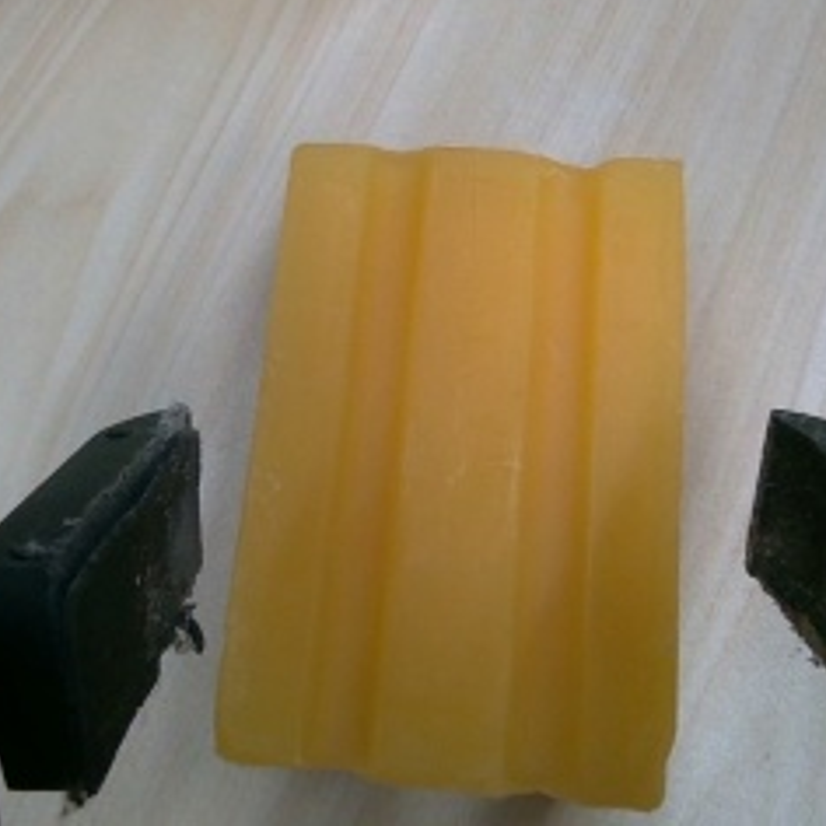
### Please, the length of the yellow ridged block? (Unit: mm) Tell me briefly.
Approximately 104 mm.

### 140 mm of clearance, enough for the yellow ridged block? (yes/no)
yes

